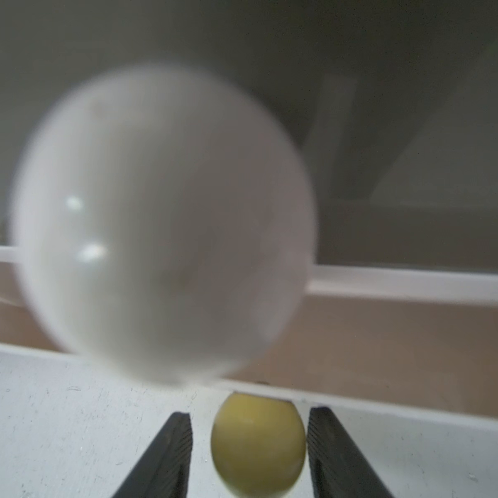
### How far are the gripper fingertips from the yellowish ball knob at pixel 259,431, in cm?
1.5cm

